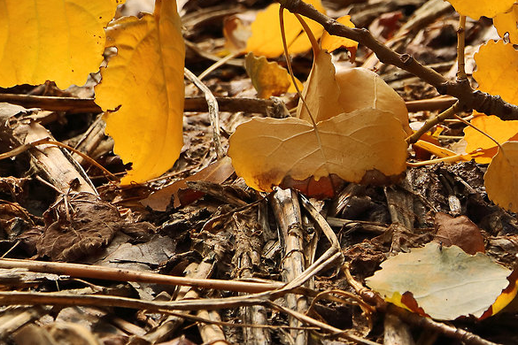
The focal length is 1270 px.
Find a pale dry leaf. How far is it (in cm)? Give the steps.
Pixel: (441, 281)
Endpoints: (367, 278), (507, 283)
Size in pixels = sqrt((507 - 367)^2 + (283 - 278)^2) = 140 px
Physical size: about 4.0 cm
Depth = focal length * physical size / size in pixels = 1270 * 4.0 / 140 = 36.3 cm
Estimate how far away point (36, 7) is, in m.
0.38
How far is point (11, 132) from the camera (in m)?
0.44
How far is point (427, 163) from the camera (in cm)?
41.6
